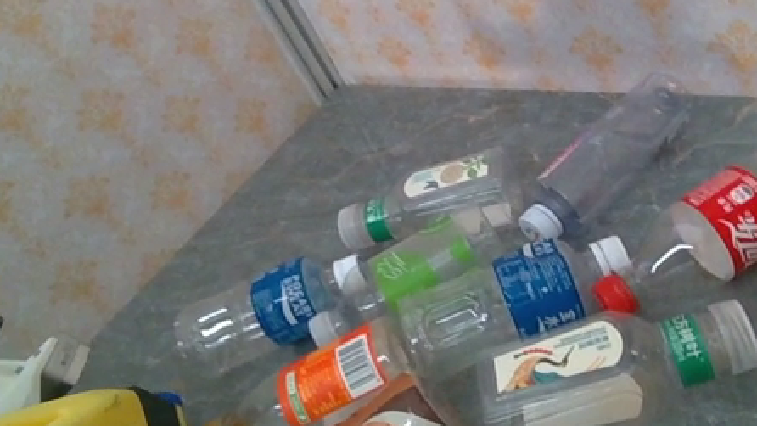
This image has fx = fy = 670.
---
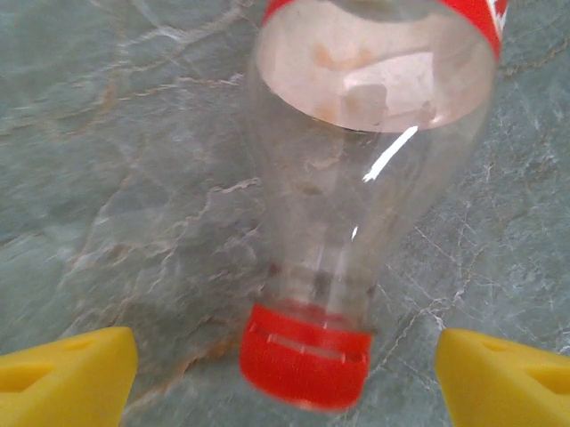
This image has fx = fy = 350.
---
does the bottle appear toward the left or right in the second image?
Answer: right
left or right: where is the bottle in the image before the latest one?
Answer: right
